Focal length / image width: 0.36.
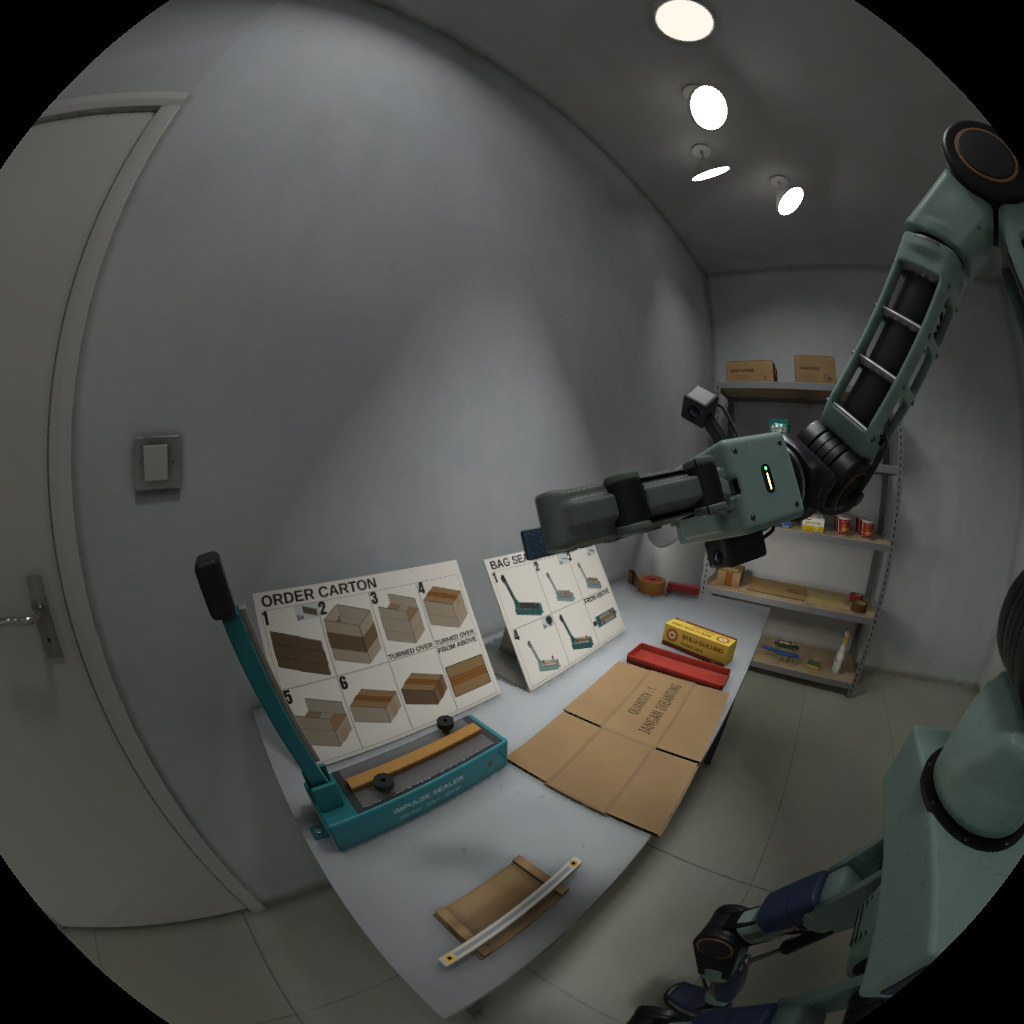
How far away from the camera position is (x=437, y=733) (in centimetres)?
49.4

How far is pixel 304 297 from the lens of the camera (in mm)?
535

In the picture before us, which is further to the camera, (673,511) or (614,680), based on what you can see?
(614,680)

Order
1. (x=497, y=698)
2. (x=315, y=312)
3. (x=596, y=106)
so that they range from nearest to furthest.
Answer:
(x=315, y=312) < (x=497, y=698) < (x=596, y=106)

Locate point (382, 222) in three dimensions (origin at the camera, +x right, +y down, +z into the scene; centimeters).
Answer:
(-28.2, -63.0, 60.1)

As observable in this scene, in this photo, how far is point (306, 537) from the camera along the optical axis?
615 mm

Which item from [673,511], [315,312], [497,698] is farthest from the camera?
[497,698]

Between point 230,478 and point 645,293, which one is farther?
point 645,293

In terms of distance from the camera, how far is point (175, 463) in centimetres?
41.9

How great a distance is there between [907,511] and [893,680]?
1.144m

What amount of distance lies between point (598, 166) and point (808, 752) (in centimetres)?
288.1

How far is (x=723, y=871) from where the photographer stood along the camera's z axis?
0.657 m

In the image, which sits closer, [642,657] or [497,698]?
[497,698]

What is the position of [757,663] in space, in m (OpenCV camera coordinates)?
(1.541, 0.951, 1.843)

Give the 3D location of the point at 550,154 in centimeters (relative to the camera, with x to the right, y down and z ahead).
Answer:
(14.2, -132.1, 91.5)

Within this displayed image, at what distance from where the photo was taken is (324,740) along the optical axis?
46.5 centimetres

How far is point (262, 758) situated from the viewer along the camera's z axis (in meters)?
0.542

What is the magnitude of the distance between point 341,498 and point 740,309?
9.377 feet

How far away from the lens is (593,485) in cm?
15.6

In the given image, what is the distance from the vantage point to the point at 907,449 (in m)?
1.365

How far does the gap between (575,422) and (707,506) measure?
1.051m

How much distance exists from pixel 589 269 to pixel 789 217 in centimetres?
155.7

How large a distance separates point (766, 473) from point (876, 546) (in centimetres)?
215.2
